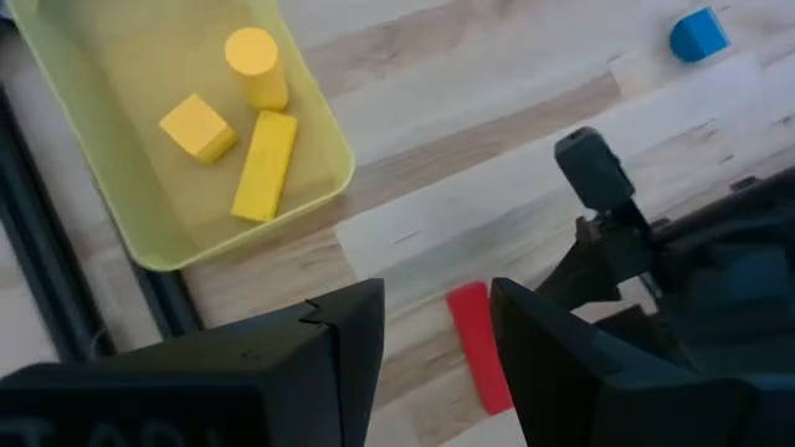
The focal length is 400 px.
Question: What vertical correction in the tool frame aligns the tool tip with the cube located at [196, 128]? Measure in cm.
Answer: 2.9 centimetres up.

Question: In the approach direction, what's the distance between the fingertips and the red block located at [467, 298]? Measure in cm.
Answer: 16.9 centimetres.

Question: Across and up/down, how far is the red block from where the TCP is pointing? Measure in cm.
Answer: 3.9 centimetres to the right / 9.7 centimetres down.

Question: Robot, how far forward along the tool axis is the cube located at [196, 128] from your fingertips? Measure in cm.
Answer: 15.9 centimetres.

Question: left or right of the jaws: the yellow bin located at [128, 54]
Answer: Left.

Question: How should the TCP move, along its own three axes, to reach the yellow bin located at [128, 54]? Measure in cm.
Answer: 20.1 centimetres to the left / 7.5 centimetres up / 20.5 centimetres forward.

